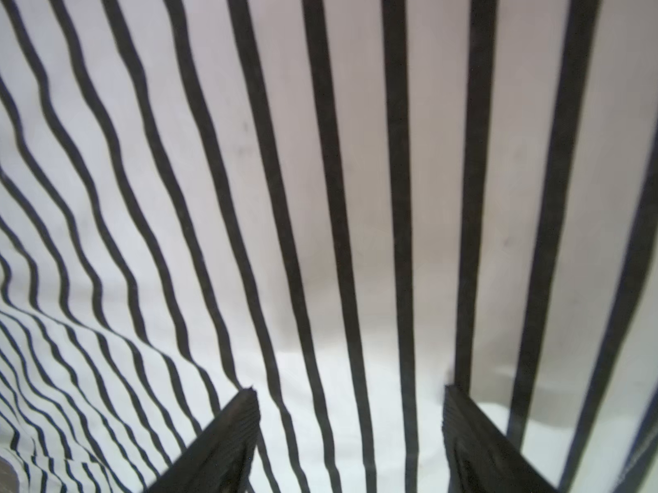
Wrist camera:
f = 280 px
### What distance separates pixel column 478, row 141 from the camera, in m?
I'd estimate 0.064 m.

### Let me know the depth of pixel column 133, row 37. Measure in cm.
8.0 cm, roughly.

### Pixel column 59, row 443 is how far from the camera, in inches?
I'd say 8.5 in.

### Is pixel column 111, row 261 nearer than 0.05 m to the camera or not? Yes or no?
no

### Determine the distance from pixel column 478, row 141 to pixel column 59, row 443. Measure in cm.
Around 31.8 cm.

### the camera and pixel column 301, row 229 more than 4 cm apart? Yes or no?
yes

